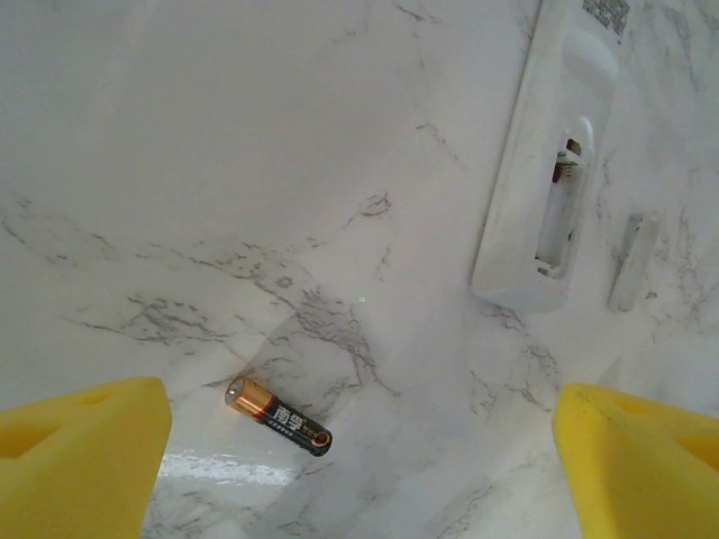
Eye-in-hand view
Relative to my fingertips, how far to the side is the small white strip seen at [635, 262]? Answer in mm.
158 millimetres to the right
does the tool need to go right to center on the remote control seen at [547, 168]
Yes
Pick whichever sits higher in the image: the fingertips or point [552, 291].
Point [552, 291]
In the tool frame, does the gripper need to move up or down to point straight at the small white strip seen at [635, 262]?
Down
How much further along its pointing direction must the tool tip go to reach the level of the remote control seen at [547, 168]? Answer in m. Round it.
Around 0.11 metres
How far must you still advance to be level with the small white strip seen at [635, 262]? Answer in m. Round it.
Around 0.16 metres
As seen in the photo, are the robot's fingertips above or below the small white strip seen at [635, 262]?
Below
